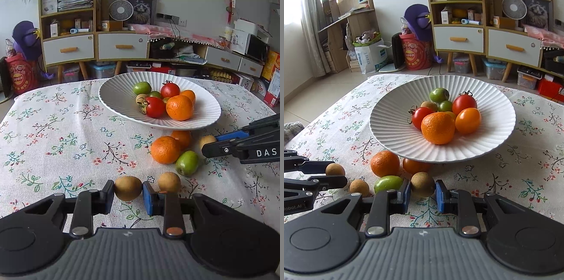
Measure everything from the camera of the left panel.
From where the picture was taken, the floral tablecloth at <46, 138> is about 22.0 cm away.
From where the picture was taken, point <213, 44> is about 112.0 cm away.
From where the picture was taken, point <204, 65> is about 121.8 cm away.
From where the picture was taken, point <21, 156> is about 18.7 cm away.
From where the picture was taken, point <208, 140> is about 19.8 cm away.
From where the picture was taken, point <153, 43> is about 104.1 cm away.
